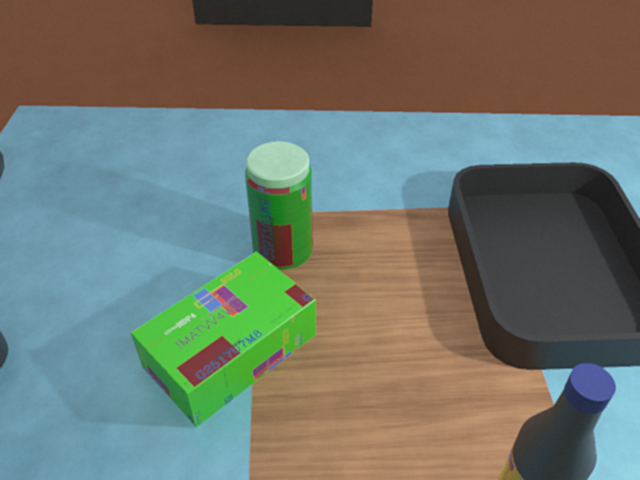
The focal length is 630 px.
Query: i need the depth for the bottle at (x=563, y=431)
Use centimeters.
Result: 45.8
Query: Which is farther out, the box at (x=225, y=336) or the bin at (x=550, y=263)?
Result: bin
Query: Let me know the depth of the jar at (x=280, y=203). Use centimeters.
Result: 73.2
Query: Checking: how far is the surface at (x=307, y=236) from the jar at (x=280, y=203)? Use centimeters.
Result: 8.0
